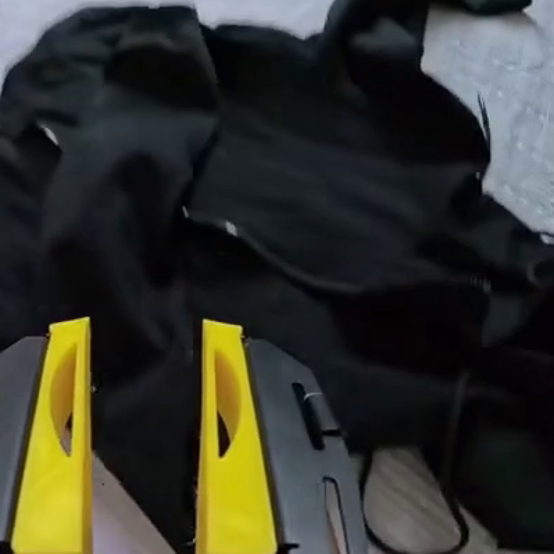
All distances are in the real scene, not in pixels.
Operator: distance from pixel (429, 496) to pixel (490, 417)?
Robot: About 8.1 centimeters.
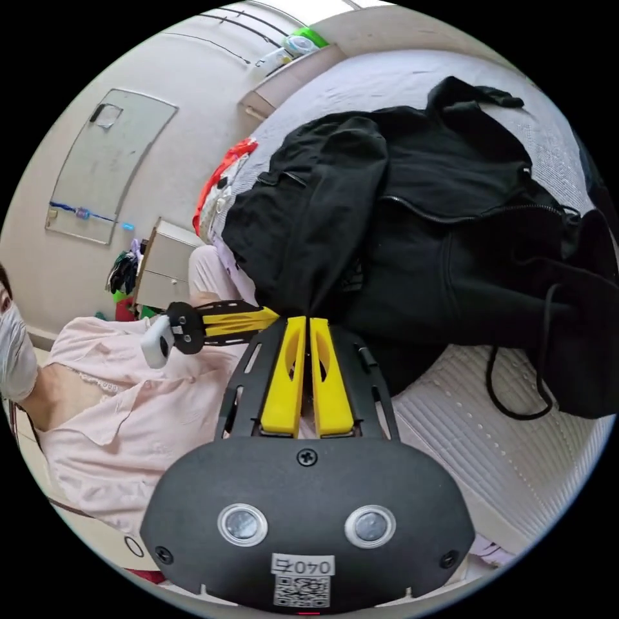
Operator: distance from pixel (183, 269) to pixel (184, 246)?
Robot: About 18.5 centimeters.
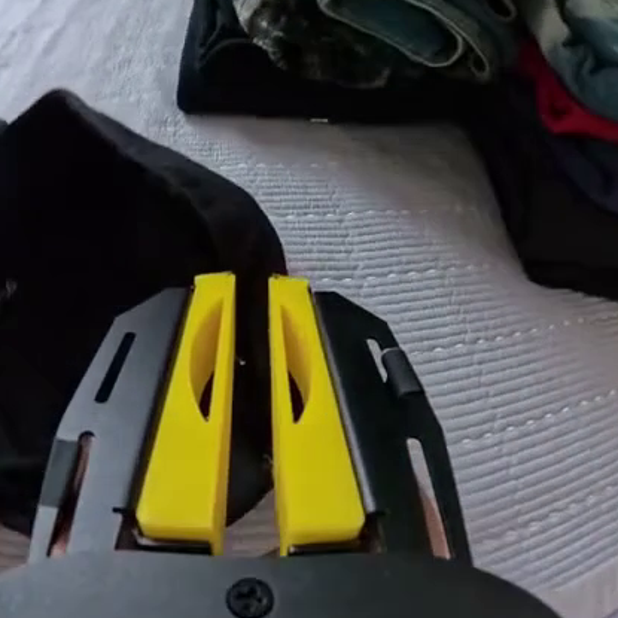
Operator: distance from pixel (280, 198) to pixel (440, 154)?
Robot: About 19.6 centimeters.
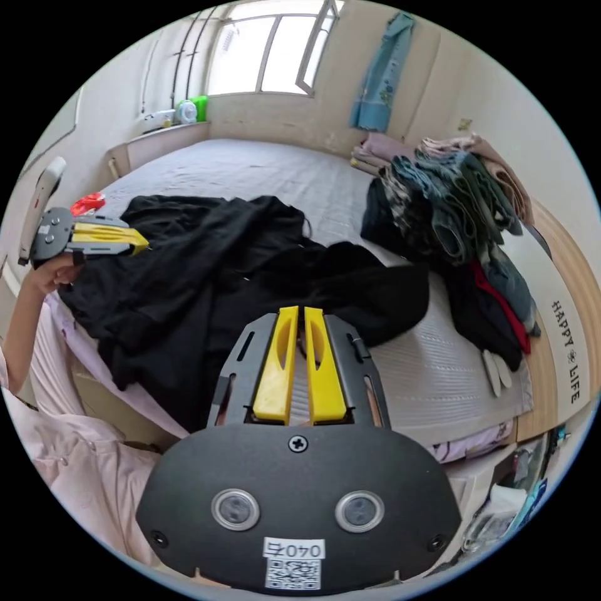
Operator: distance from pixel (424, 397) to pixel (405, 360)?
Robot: About 8.4 centimeters.
